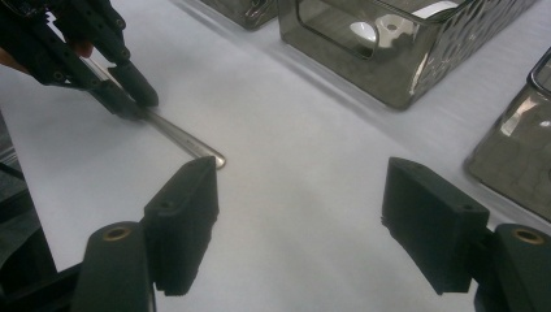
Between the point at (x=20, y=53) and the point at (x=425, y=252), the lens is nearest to the point at (x=425, y=252).
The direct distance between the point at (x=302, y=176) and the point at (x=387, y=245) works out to 2.7 inches.
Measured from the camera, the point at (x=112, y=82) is 8.5 inches away.
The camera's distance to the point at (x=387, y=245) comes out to 6.6 inches.
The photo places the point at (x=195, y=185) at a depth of 3.1 inches.
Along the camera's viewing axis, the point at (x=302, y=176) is 7.8 inches out.
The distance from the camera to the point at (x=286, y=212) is 7.3 inches.
